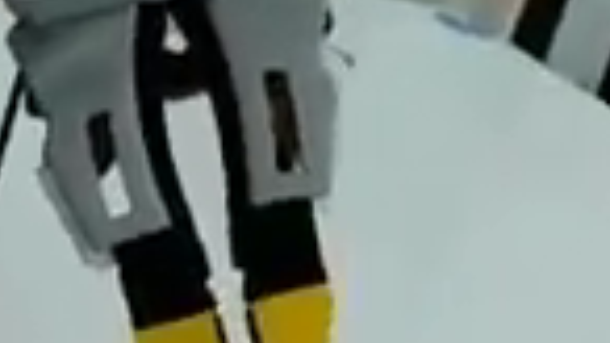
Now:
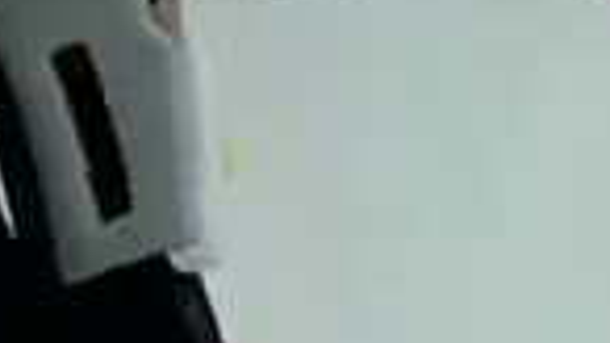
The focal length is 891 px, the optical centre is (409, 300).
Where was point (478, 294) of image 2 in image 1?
out of view
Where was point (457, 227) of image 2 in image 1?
[425, 322]
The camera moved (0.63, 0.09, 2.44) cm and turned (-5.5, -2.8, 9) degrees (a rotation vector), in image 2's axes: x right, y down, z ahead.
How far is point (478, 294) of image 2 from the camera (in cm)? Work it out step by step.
Match in image 1: out of view, so can't triangulate
Depth by eye ≈ 54.5 cm
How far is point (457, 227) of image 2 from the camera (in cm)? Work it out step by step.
Match in image 1: (425, 322)
Lens distortion: small
Without the rotation = (425, 322) rotated by (5.5, 2.8, -9) degrees = (465, 230)
Parallax in x = 465 − 457 = 8 px, too small to triangulate
Depth by eye ≈ 61.3 cm
